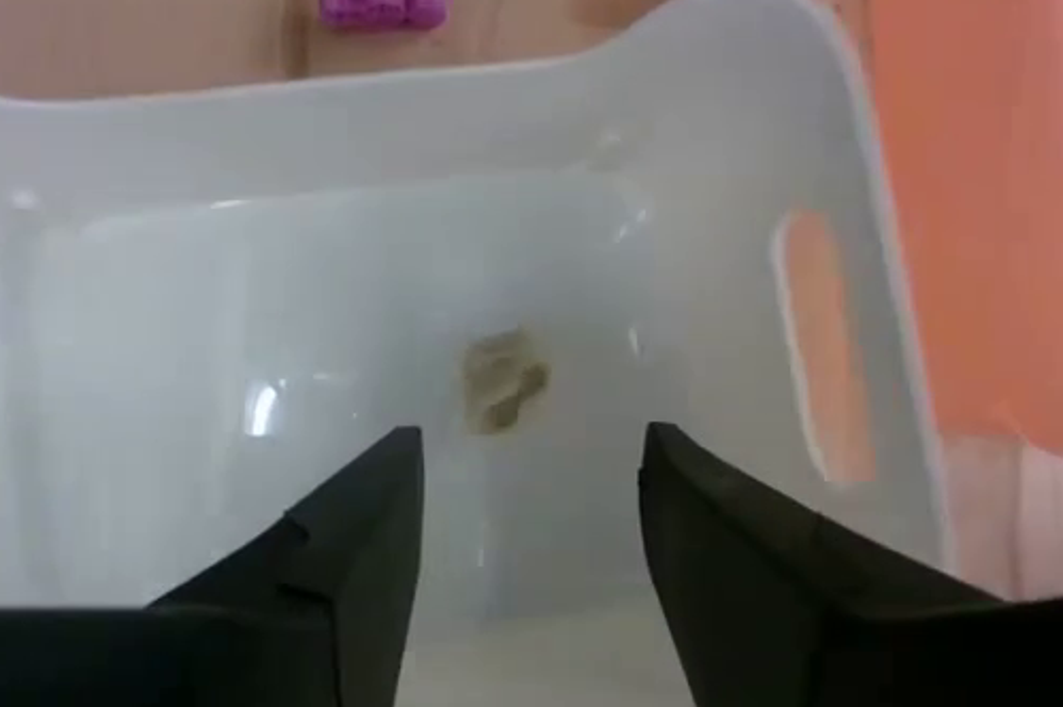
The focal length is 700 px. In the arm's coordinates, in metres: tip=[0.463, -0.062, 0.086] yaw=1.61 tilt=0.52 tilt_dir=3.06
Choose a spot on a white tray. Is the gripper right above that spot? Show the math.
White tray: at (79, 354)
Where the gripper would land: (496, 470)
Gap right in the image ≈ -0.108 m
Gap up in the image ≈ 0.028 m
Image right, in the arm's axes = (cos(yaw), sin(yaw)) = (cos(1.61), sin(1.61)) = (-0.039, 0.999)
Image up, in the arm's axes = (-sin(yaw), cos(yaw)) = (-0.999, -0.039)
Move = gap right * image right + gap up * image up = -0.108 * (-0.039, 0.999) + 0.028 * (-0.999, -0.039) = (-0.024, -0.109) m
Target = tip + move = (0.463, -0.062) + (-0.024, -0.109) = (0.439, -0.171) m
Length of the move = sqrt((-0.024)^2 + (-0.109)^2) = 0.112 m
Lined up (within 0.02 m)? 0.112 >= 0.02, so no
